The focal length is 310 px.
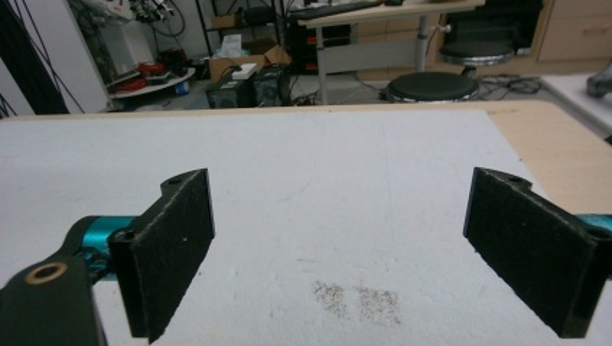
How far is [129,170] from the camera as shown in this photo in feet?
1.155

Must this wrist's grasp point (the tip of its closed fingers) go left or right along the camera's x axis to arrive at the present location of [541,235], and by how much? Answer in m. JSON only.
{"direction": "right", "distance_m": 0.046}

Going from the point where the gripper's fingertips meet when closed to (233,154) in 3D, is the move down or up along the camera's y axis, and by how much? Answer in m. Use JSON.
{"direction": "up", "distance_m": 0.026}

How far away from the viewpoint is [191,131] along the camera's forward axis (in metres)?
0.430

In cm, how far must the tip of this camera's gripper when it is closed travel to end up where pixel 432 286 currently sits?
11.8

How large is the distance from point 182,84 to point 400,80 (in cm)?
225.4

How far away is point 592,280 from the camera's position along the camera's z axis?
0.062 meters

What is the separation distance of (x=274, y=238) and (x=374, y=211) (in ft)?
0.268

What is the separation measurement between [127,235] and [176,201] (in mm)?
17

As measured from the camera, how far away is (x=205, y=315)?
0.188 metres

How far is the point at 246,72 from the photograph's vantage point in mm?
1732

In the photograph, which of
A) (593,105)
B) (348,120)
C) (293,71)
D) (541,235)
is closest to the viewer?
(541,235)

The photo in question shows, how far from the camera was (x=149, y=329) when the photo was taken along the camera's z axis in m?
0.067

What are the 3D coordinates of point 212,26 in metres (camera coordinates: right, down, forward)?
(-0.896, -1.406, 3.007)

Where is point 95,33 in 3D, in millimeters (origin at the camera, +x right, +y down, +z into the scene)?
(-1729, -1143, 2561)

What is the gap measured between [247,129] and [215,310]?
269mm

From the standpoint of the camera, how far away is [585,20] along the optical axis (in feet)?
6.912

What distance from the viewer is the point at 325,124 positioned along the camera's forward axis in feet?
1.324

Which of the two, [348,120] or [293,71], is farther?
[293,71]

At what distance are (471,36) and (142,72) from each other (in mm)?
2712

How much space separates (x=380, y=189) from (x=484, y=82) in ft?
8.365

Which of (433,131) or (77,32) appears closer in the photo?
(433,131)

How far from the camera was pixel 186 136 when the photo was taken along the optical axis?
0.419m

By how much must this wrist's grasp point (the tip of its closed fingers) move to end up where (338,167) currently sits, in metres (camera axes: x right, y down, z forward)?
(0.023, -0.011, 0.200)

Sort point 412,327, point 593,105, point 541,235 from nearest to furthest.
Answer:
point 541,235 → point 412,327 → point 593,105

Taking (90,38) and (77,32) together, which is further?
(90,38)

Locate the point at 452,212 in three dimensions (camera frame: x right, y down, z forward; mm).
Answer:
(112, 31, 240)
